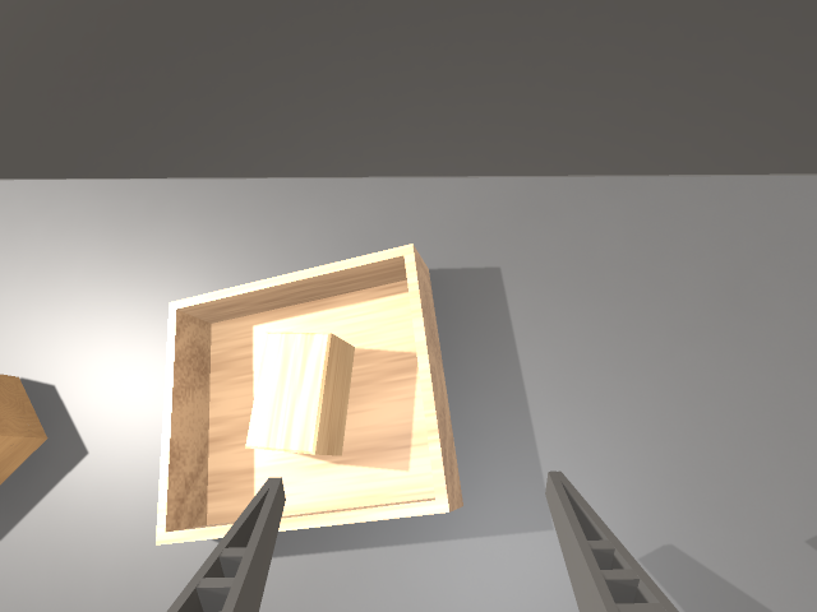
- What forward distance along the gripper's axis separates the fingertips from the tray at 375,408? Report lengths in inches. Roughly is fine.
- about 3 inches
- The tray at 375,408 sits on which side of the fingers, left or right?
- left
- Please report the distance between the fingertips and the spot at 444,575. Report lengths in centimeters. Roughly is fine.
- about 8 centimeters
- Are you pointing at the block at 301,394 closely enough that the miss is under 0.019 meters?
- no
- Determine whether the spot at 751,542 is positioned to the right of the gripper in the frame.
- yes
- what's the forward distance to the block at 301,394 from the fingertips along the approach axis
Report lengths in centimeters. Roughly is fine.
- about 6 centimeters
